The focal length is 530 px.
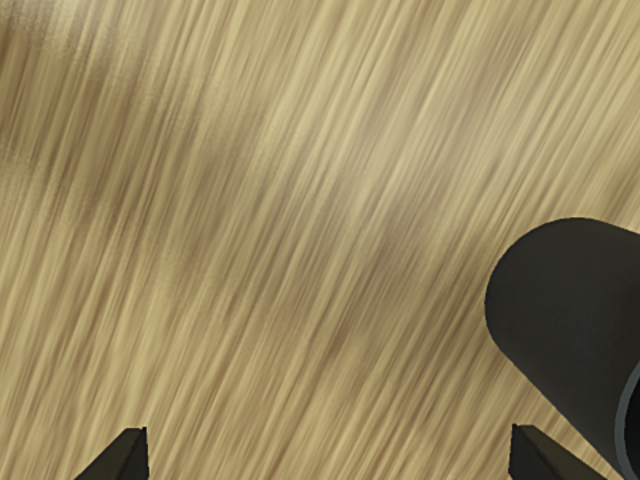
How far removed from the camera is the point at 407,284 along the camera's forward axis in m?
0.259

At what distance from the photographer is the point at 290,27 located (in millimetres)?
225

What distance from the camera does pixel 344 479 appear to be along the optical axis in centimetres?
28.3

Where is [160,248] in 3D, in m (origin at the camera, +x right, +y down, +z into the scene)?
(-0.075, 0.004, 0.243)

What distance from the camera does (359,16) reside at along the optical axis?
22.7 cm

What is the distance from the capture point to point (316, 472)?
0.921ft

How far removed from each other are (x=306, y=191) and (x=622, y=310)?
13.2 cm

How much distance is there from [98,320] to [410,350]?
15.5cm

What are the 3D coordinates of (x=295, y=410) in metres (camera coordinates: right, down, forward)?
(-0.013, 0.088, 0.270)

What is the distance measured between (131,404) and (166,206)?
0.343 ft

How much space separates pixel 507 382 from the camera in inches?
10.93

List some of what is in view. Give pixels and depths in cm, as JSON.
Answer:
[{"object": "mug", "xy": [608, 327], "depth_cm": 17.9}]

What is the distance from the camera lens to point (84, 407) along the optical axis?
0.851 ft

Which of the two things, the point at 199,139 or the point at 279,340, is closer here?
the point at 199,139

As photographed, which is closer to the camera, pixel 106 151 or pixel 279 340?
pixel 106 151

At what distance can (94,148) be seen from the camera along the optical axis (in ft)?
0.753

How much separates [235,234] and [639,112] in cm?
19.4
